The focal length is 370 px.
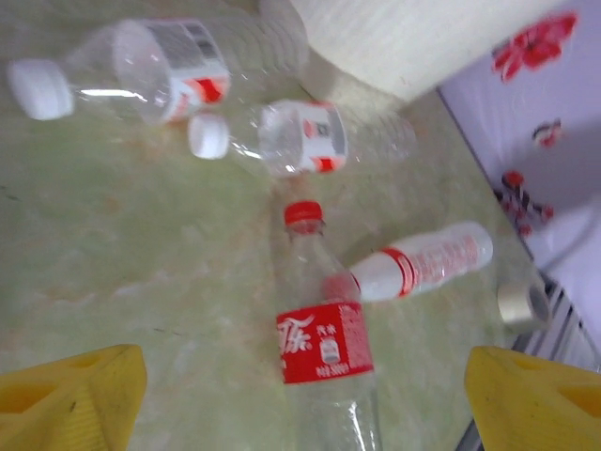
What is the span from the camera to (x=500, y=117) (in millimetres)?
613

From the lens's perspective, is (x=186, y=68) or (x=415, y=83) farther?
(x=415, y=83)

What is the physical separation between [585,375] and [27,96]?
25.8cm

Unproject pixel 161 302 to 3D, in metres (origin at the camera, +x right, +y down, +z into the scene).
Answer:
(-0.089, 0.049, 0.235)

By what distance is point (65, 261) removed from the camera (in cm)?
21.1

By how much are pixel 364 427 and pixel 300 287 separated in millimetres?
94

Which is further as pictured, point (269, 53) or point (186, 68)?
point (269, 53)

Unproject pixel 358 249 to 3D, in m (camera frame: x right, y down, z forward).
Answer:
(0.056, 0.024, 0.362)

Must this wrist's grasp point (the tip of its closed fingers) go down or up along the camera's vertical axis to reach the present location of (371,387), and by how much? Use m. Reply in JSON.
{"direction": "down", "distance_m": 0.073}

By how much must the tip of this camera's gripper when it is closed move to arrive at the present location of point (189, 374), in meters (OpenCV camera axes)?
(-0.070, 0.063, 0.133)

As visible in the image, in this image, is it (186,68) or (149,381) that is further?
(186,68)

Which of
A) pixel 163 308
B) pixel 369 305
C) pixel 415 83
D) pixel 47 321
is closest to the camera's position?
pixel 47 321

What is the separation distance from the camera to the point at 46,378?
0.072 meters

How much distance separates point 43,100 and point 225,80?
0.377ft

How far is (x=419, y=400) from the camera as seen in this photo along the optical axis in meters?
0.335

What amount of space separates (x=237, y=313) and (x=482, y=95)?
578mm

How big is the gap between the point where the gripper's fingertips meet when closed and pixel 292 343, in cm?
14.9

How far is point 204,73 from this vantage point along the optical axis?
25.0 centimetres

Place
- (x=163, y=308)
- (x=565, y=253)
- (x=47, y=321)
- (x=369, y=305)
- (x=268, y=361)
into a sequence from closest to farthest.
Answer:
(x=47, y=321), (x=163, y=308), (x=268, y=361), (x=369, y=305), (x=565, y=253)

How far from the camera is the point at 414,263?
32.4 cm

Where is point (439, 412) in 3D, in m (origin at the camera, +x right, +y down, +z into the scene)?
(0.131, 0.177, 0.345)

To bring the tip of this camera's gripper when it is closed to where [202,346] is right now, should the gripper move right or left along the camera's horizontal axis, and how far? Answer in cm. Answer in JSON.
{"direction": "left", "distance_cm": 6.5}

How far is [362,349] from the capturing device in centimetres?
23.7

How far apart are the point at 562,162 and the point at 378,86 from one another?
0.386m

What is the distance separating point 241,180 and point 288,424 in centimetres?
18.7

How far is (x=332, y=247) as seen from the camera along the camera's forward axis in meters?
0.342

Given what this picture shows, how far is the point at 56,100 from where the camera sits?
202 millimetres
